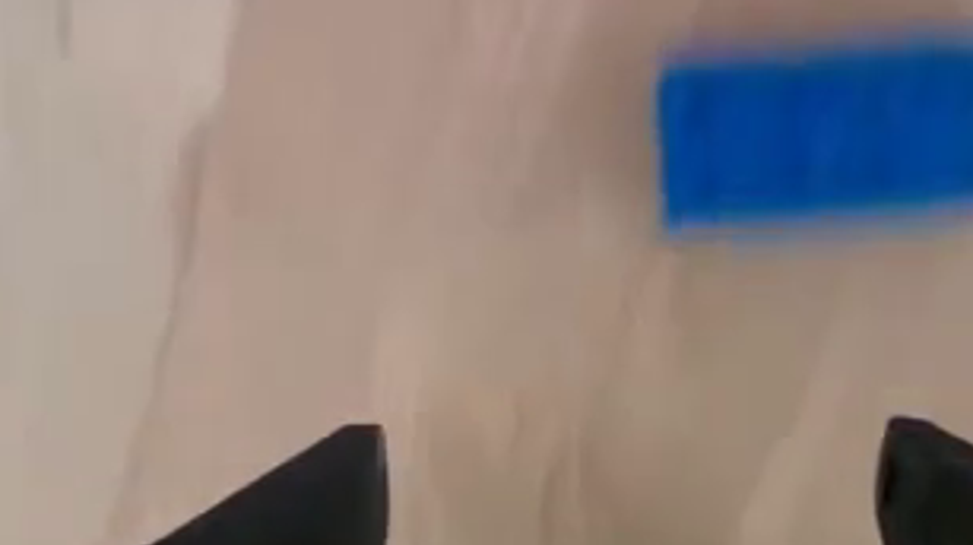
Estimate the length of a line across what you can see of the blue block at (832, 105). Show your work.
Physical size: about 3.1 cm
Opposite edges: (828, 48), (841, 212)
Size in the image = sqrt((841 - 828)^2 + (212 - 48)^2) = 165 px
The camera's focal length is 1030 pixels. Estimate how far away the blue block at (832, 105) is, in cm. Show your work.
Depth = focal length * physical size / size in the image = 1030 * 3.1 / 165 = 19.4 cm
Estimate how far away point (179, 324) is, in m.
0.237
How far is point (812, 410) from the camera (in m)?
0.229
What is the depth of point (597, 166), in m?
0.219
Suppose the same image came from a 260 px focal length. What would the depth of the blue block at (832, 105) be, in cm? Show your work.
Depth = focal length * physical size / size in the image = 260 * 3.1 / 165 = 4.9 cm
